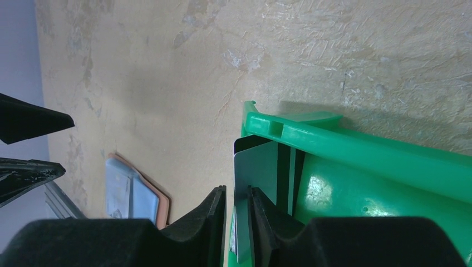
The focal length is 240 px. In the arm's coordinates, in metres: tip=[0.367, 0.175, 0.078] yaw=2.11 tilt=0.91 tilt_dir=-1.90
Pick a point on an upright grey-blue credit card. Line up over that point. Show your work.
Upright grey-blue credit card: pixel (255, 167)
Going straight down, the gripper lands at: (236, 195)
Gap right in the picture ≈ 0.008 m
Gap up in the picture ≈ 0.017 m
Picture right, in the arm's axes = (cos(yaw), sin(yaw)) = (cos(2.11), sin(2.11)) = (-0.513, 0.858)
Picture up, in the arm's axes = (-sin(yaw), cos(yaw)) = (-0.858, -0.513)
Move = gap right × picture right + gap up × picture up = 0.008 × (-0.513, 0.858) + 0.017 × (-0.858, -0.513) = (-0.019, -0.002) m
New position = tip + move = (0.367, 0.175) + (-0.019, -0.002) = (0.348, 0.173) m
Length of the move = √((-0.019)² + (-0.002)²) = 0.019 m
Lined up before moving (within 0.02 m)? 0.019 < 0.02, so yes
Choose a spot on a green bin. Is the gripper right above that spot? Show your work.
Green bin: pixel (362, 161)
Going straight down, the gripper lands at: (236, 195)
Gap right in the picture ≈ 0.072 m
Gap up in the picture ≈ 0.030 m
Picture right, in the arm's axes = (cos(yaw), sin(yaw)) = (cos(2.11), sin(2.11)) = (-0.513, 0.858)
Picture up, in the arm's axes = (-sin(yaw), cos(yaw)) = (-0.858, -0.513)
Move = gap right × picture right + gap up × picture up = 0.072 × (-0.513, 0.858) + 0.030 × (-0.858, -0.513) = (-0.063, 0.046) m
New position = tip + move = (0.367, 0.175) + (-0.063, 0.046) = (0.304, 0.221) m
Length of the move = √((-0.063)² + 0.046²) = 0.078 m
Lined up (within 0.02 m)? 0.078 ≥ 0.02, so no
